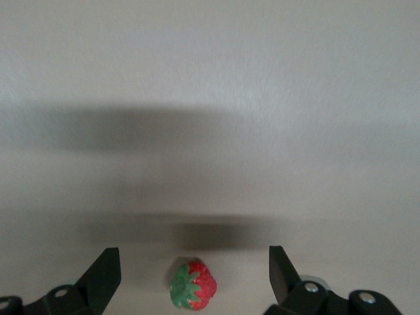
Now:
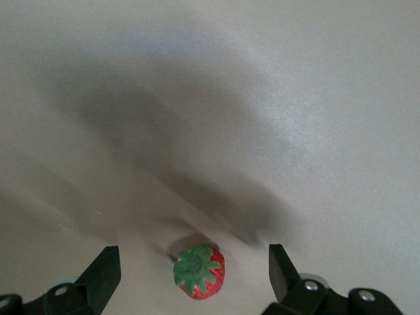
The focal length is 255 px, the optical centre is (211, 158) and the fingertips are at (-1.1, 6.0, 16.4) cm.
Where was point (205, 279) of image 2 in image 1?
[192, 291]
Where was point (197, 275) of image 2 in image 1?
[185, 293]
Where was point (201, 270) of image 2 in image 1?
[186, 285]
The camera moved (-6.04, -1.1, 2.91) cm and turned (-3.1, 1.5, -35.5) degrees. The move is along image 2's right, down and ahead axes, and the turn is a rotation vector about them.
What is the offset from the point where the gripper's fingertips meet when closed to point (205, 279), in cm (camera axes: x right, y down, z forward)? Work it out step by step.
In image 1: (192, 291)
Lens distortion: small
Without the rotation = (192, 291) rotated by (3.1, -1.5, 35.5) degrees = (118, 239)
Disparity in x = 118 - 205 = -87 px
Pixels from centre = 118 - 211 = -93 px
Depth = (focal length * move right - pixels from centre * move ahead) / disparity = (255 * (-6.04) - (-93) * 2.91) / (-87) = (-1540.2 - (-270.63)) / (-87) = -1269.57 / (-87) = 14.6 cm
Right of the camera = (x - centre x) * depth / focal length = (205 - 211) * 14.6 / 255 = -0.3 cm
Down from the camera = (y - centre y) * depth / focal length = (279 - 158) * 14.6 / 255 = 6.9 cm
From the fingertips = (right, down, depth) - fingertips = (-0.3, 6.9, 14.6) - (-1.1, 6.0, 16.4) = (0.8, 0.9, -1.8) cm
Would closing now pinch that exact spot? yes
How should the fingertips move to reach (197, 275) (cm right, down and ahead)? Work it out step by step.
In image 1: (185, 293)
Lens distortion: small
Without the rotation = (185, 293) rotated by (3.1, -1.5, 35.5) degrees = (111, 236)
Disparity in x = 111 - 197 = -86 px
Pixels from centre = 111 - 211 = -100 px
Depth = (focal length * move right - pixels from centre * move ahead) / disparity = (255 * (-6.04) - (-100) * 2.91) / (-86) = (-1540.2 - (-291)) / (-86) = -1249.2 / (-86) = 14.5 cm
Right of the camera = (x - centre x) * depth / focal length = (197 - 211) * 14.5 / 255 = -0.8 cm
Down from the camera = (y - centre y) * depth / focal length = (275 - 158) * 14.5 / 255 = 6.7 cm
From the fingertips = (right, down, depth) - fingertips = (-0.8, 6.7, 14.5) - (-1.1, 6.0, 16.4) = (0.3, 0.7, -1.9) cm
Would closing now pinch that exact spot? yes
